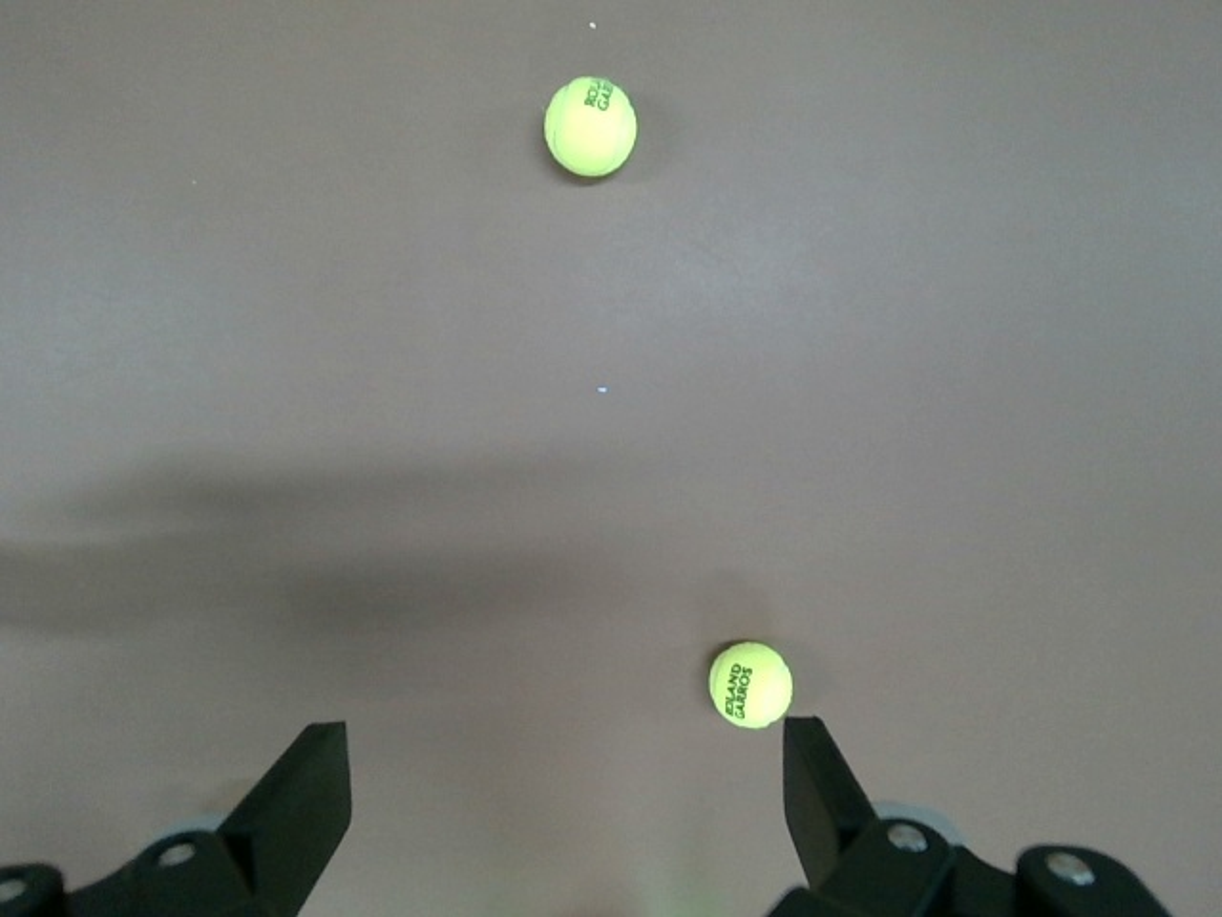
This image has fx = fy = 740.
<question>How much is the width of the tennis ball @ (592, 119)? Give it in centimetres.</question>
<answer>around 6.7 centimeters</answer>
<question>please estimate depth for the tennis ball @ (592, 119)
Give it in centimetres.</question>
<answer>around 52.9 centimeters</answer>
